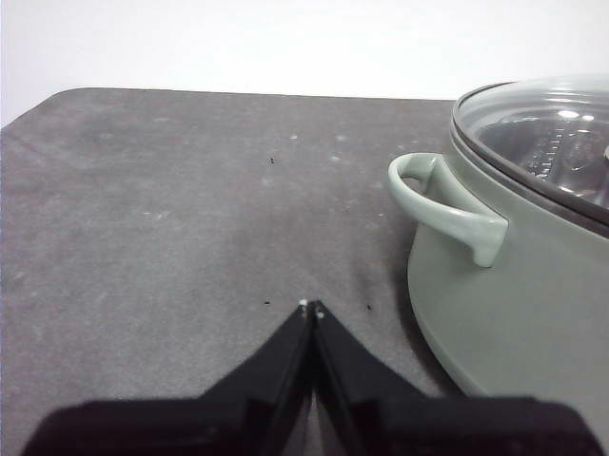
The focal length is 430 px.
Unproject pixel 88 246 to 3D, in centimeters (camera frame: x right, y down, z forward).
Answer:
(-18.1, 1.5, 35.3)

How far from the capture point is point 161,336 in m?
0.278

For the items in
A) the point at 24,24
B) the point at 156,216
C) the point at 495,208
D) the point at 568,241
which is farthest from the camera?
the point at 24,24

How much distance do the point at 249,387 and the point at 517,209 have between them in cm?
14.6

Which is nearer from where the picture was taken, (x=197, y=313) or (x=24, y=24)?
(x=197, y=313)

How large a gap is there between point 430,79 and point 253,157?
1.313ft

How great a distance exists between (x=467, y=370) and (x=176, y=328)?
18.0cm

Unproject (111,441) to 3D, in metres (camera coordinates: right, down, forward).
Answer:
(-0.024, 0.026, 0.052)

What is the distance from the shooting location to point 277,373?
87 mm

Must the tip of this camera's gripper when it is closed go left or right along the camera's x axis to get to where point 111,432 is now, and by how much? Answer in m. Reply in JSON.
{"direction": "left", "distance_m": 0.024}

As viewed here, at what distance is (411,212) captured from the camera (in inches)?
7.75

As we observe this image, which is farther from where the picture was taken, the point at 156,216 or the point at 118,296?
the point at 156,216

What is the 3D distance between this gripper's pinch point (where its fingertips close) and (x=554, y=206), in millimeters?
108

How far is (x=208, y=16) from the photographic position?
668 mm

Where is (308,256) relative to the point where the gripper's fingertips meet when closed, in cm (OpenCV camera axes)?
(-0.2, -0.3, 22.5)

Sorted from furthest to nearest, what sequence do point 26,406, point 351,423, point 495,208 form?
point 26,406
point 495,208
point 351,423

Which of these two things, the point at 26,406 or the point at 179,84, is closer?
the point at 26,406

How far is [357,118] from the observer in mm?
650

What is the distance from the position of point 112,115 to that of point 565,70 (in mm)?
749

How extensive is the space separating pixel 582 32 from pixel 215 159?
2.161 feet

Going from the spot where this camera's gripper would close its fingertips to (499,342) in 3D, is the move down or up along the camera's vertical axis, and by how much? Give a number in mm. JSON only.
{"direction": "down", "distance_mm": 27}

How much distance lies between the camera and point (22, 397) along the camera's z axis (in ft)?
0.776

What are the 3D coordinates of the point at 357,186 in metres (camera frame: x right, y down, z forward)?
(0.049, -0.046, 0.467)

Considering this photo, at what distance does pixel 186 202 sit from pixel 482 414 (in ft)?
1.297

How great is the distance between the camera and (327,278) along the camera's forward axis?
1.099 ft

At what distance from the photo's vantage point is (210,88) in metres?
0.724

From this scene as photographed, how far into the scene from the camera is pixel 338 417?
0.083 metres
